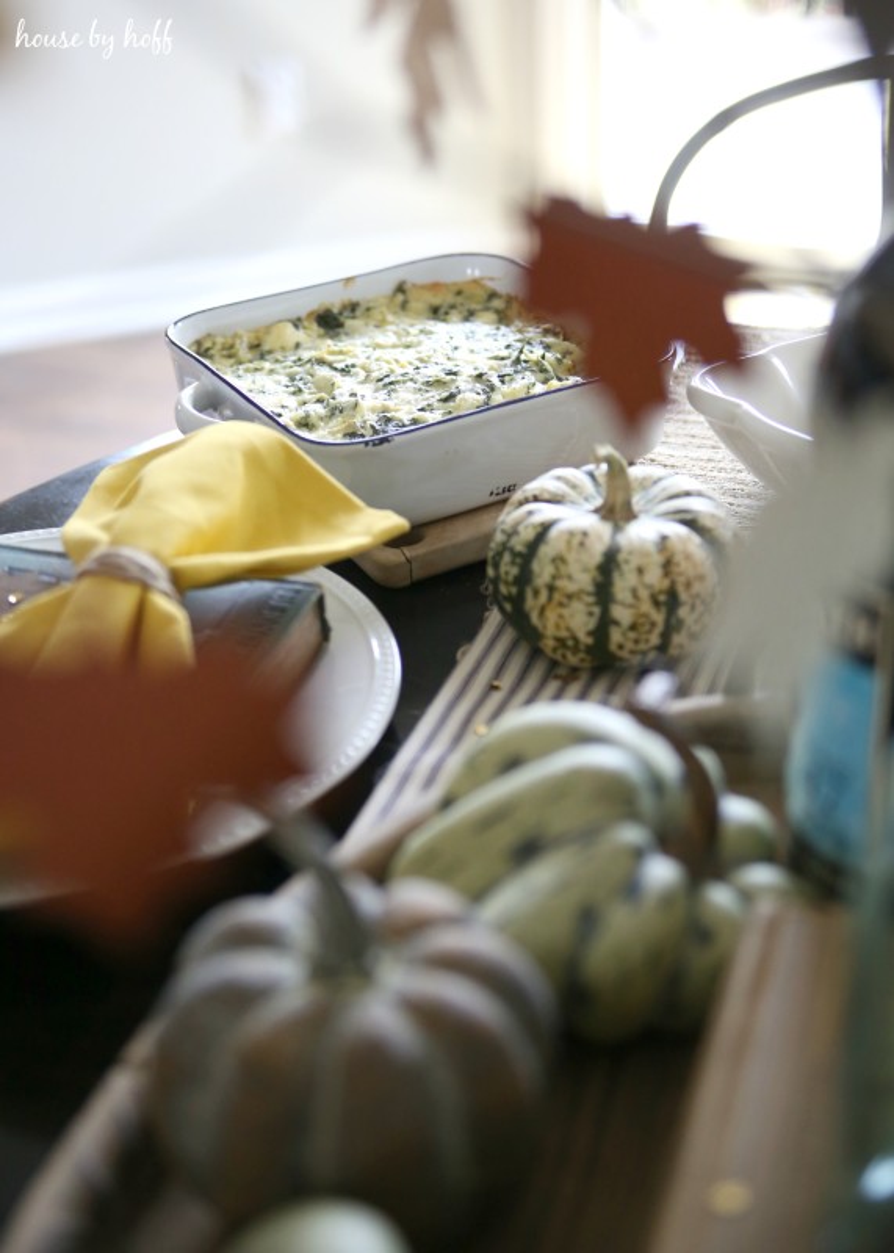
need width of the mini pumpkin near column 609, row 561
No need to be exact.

10 centimeters

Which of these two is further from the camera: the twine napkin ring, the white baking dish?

the white baking dish

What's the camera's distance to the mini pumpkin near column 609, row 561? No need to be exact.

87 centimeters

